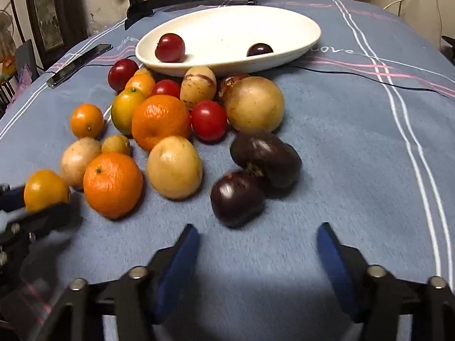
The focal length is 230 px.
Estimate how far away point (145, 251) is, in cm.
11.8
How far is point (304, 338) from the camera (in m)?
0.09
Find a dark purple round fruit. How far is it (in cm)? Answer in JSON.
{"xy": [258, 49], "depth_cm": 21.5}
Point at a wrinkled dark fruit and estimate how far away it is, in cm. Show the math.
Position in the image: (237, 199)
Edges: (214, 212), (258, 184)
Apparent size = sqrt((258 - 214)**2 + (212 - 184)**2) = 52 px
Actual size ~ 2.8 cm
Depth = focal length * actual size / apparent size = 230 * 2.8 / 52 = 12.4 cm
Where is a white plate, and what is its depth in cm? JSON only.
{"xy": [219, 36], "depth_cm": 30.5}
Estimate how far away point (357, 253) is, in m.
0.09
